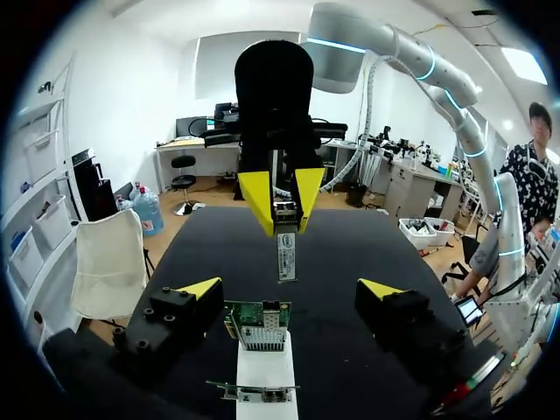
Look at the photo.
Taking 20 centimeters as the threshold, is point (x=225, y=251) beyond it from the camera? Yep
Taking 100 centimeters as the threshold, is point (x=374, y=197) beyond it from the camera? Yep
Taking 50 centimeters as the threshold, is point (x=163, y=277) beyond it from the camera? Nope
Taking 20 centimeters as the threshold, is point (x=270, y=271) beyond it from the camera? Yep
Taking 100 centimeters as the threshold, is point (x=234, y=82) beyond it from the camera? Yep
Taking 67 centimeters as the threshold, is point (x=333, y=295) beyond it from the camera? Nope
